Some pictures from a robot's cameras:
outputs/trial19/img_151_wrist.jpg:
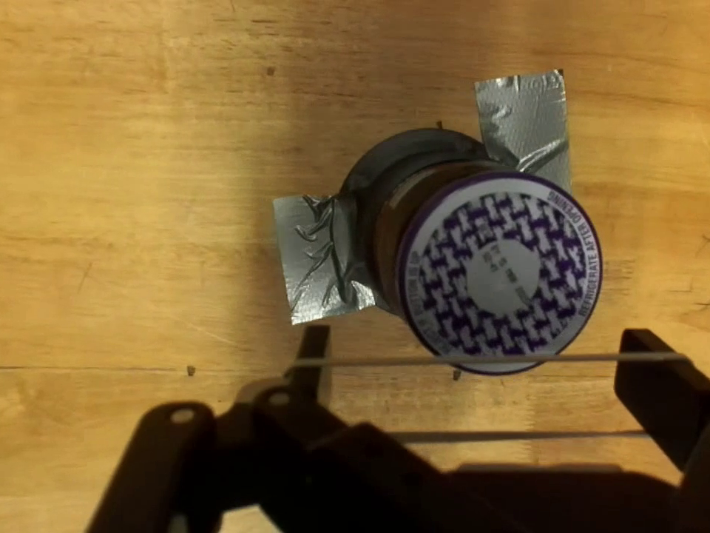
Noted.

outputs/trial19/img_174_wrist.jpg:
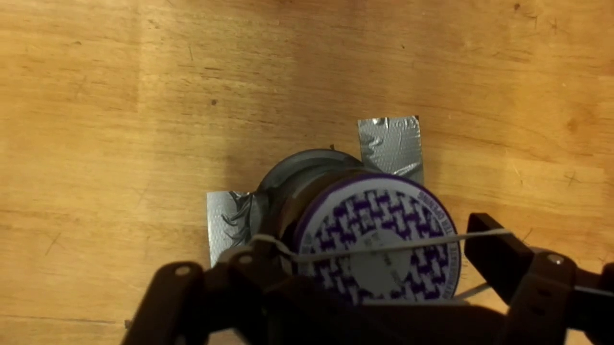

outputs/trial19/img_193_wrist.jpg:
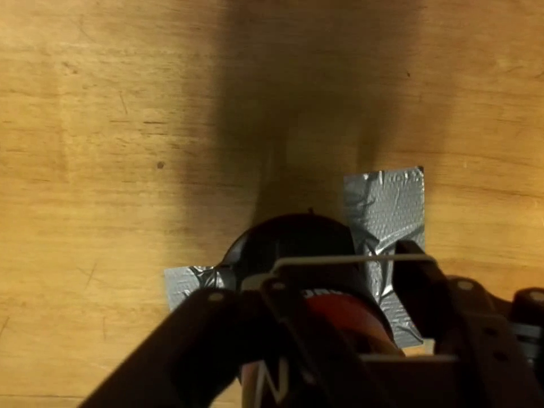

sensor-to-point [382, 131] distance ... 24.1 centimetres
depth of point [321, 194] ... 25.0 centimetres
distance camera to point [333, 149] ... 24.2 centimetres
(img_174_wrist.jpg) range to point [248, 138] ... 25.8 centimetres
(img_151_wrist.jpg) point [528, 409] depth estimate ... 32.5 centimetres
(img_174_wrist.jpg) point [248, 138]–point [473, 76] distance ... 18.2 centimetres
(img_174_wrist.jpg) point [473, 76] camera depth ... 27.7 centimetres
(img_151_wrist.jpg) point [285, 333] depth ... 30.8 centimetres
